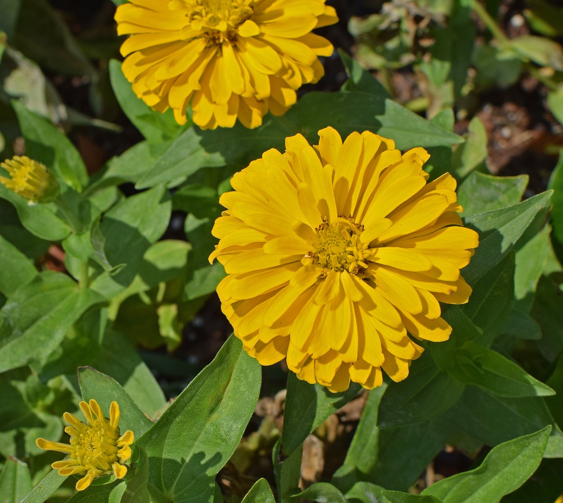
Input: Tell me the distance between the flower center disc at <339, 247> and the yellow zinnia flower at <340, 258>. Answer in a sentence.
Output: The actual distance between the flower center disc at <339, 247> and the yellow zinnia flower at <340, 258> is close to 0.3 cm.
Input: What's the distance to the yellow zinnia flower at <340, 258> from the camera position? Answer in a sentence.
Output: The yellow zinnia flower at <340, 258> appears at a camera distance of 20.6 cm.
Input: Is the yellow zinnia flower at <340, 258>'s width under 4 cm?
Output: No
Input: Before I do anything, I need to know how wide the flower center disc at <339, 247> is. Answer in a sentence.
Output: The flower center disc at <339, 247> is approximately 1.6 cm in width.
